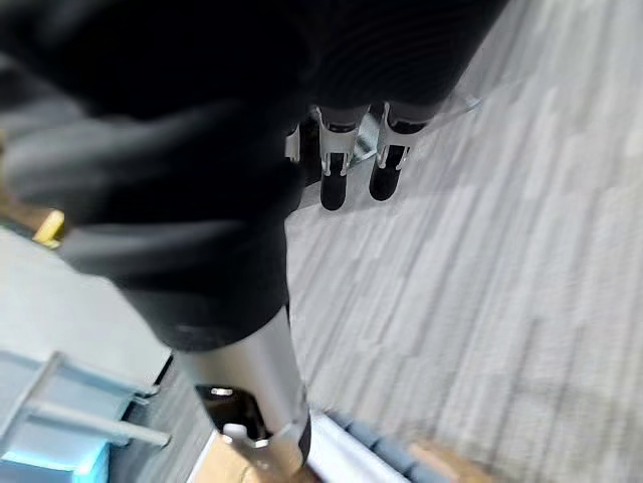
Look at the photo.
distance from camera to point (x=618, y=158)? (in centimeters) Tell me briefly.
Point (x=618, y=158) is at a depth of 62.2 cm.
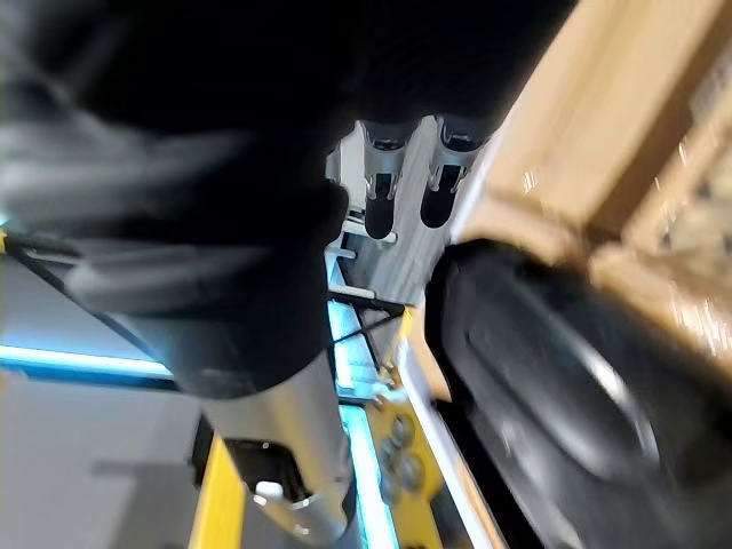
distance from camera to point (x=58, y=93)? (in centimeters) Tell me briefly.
Point (x=58, y=93) is at a depth of 3.9 cm.
